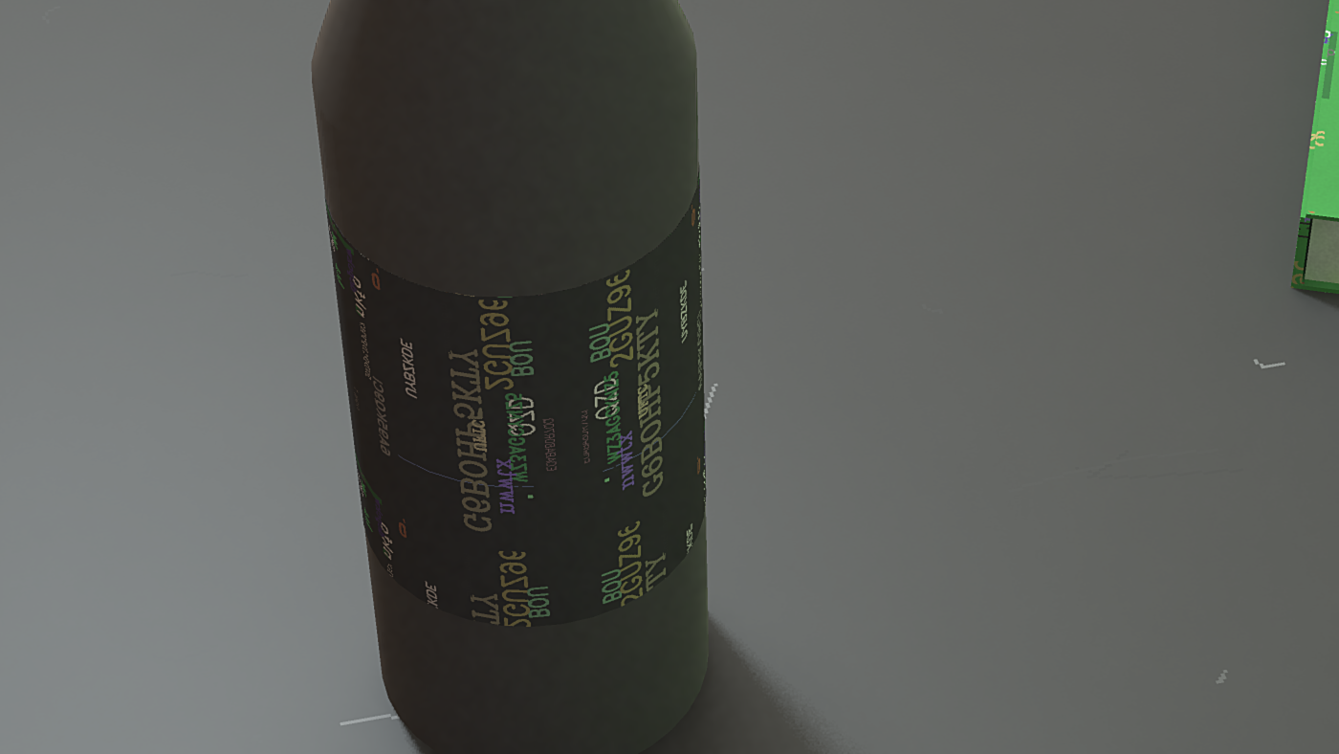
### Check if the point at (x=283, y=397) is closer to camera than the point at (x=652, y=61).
no

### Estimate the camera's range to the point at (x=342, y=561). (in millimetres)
651 millimeters

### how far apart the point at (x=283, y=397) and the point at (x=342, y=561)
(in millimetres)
47 millimeters

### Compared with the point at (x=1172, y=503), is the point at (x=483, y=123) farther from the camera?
no

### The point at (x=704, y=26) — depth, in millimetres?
767 millimeters

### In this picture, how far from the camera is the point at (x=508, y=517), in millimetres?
566 millimeters

